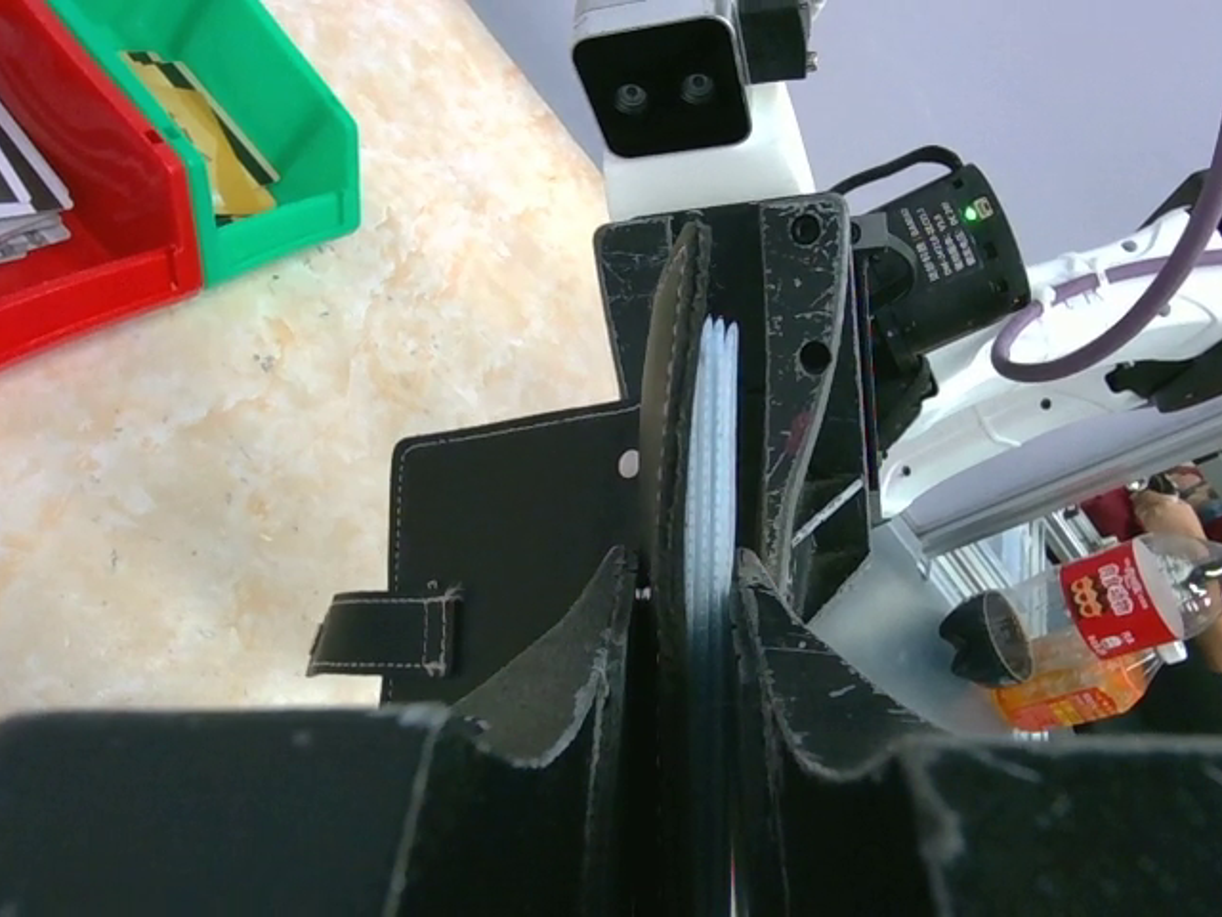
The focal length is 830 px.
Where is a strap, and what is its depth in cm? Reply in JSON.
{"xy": [386, 635], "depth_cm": 20.4}
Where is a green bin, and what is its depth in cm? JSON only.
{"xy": [308, 148], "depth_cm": 49.7}
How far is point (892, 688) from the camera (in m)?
0.814
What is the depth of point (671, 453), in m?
0.120
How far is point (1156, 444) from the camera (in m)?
0.847
